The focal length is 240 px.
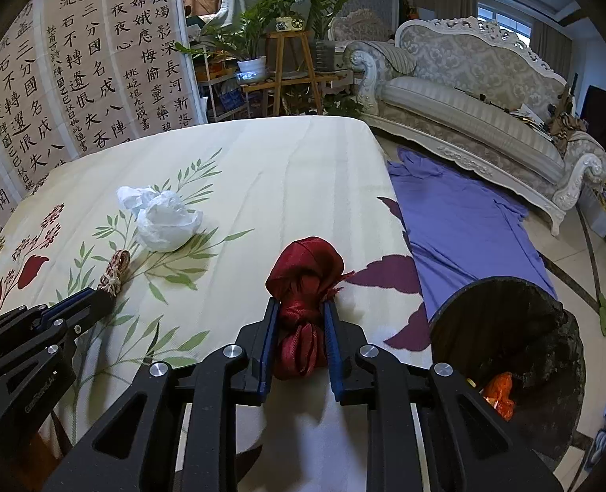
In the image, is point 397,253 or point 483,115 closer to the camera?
point 397,253

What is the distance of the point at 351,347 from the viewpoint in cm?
8.3

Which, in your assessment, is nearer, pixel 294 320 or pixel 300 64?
pixel 294 320

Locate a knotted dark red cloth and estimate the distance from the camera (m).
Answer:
[303,275], 0.116 m

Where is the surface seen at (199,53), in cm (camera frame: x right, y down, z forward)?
(-48.5, -89.8, 80.0)

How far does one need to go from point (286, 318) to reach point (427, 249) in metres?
0.98

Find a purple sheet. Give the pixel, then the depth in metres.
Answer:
[459,220], 1.032 metres

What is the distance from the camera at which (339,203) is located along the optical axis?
0.602 ft

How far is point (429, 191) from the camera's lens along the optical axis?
3.840ft

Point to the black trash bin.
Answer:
(558,345)

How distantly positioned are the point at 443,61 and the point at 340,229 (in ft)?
6.96

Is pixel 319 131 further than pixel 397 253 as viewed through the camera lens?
Yes

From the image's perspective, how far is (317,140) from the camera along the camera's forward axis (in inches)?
10.15

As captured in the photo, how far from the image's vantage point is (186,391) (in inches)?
2.47

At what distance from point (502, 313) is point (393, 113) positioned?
4.994 feet

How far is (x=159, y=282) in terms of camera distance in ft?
0.48

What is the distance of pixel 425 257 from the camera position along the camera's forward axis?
2.975 feet

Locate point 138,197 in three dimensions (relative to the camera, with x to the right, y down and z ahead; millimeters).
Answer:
(-128, -38, 156)

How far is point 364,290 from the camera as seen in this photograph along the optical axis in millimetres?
135

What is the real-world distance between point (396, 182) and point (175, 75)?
1248 millimetres

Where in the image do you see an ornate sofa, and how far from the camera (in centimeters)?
(479,109), 97.0 centimeters
